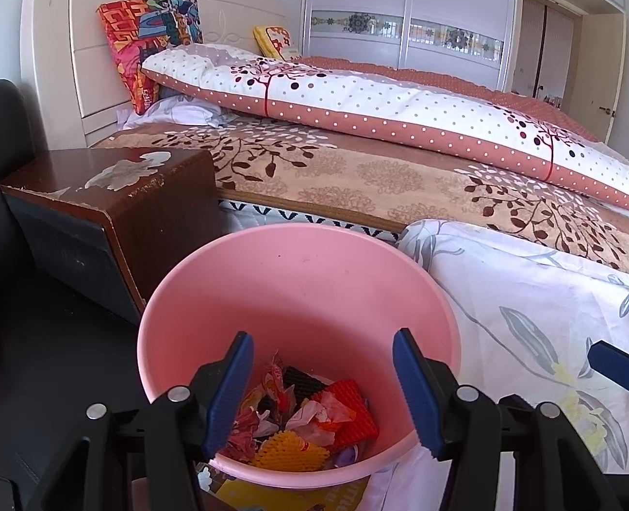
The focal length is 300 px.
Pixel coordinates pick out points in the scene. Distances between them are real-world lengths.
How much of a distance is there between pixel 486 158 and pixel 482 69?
83.43 inches

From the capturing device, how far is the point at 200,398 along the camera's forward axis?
0.247 ft

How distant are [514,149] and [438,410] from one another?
23.45 inches

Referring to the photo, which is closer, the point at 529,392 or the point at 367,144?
the point at 529,392

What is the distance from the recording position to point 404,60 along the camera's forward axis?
6.568ft

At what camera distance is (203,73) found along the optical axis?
55.4cm

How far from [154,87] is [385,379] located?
34.48 inches

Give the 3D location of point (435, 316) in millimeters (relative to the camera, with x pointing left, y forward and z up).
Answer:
(-91, 210, -46)

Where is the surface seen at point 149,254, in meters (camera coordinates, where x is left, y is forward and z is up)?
(0.180, 0.292, 0.002)

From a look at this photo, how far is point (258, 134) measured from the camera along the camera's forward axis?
563mm

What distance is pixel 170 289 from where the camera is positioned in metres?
0.21

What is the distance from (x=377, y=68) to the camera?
4.345ft

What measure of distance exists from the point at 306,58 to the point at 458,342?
1.58m

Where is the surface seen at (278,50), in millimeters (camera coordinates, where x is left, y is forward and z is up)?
(195, 1302, 1080)

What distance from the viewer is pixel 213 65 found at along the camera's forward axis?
578 millimetres

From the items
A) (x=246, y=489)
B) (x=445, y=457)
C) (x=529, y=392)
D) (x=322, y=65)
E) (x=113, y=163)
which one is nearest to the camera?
(x=445, y=457)

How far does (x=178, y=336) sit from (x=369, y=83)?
565 millimetres

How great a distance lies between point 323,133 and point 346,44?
84.79 inches

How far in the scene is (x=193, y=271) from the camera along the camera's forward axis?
0.772ft

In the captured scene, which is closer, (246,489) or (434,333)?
(434,333)

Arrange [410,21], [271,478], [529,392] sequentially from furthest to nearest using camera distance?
1. [410,21]
2. [529,392]
3. [271,478]

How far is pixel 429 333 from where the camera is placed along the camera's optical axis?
21.3 centimetres

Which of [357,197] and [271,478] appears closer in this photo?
[271,478]
